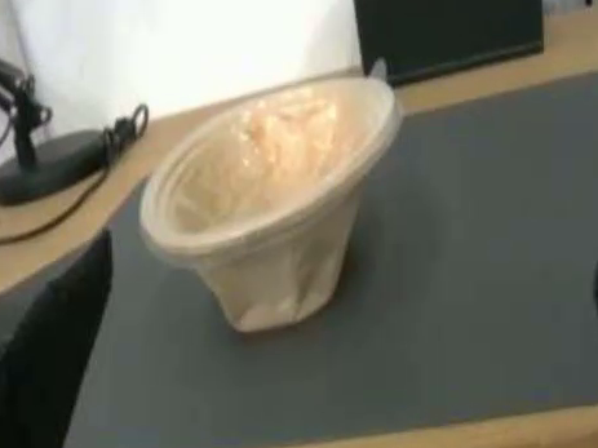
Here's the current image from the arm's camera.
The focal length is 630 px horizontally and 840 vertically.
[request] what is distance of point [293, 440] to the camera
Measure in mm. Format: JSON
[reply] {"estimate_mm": 290}
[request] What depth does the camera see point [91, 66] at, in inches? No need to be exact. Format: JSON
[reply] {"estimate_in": 36}
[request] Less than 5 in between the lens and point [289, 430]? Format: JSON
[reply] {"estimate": false}
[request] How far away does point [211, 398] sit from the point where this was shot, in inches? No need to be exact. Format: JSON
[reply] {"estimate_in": 13}
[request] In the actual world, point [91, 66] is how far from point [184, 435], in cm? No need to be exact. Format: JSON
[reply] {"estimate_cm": 70}
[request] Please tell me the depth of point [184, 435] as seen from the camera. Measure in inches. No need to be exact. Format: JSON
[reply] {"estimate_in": 12}
